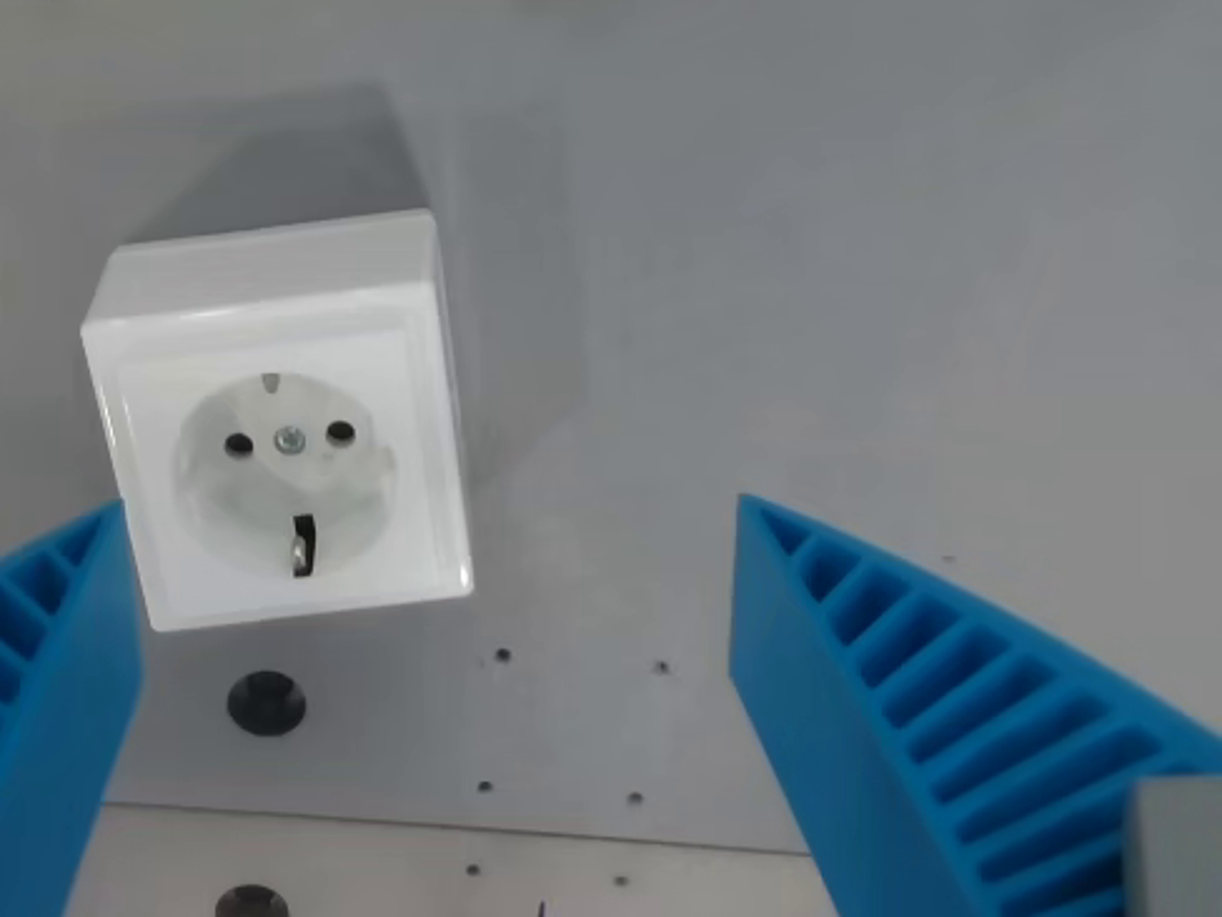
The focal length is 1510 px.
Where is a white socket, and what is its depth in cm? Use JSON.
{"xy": [274, 379], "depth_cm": 26.4}
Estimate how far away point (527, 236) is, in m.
0.298
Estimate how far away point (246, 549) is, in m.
0.279
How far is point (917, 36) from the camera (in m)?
0.283
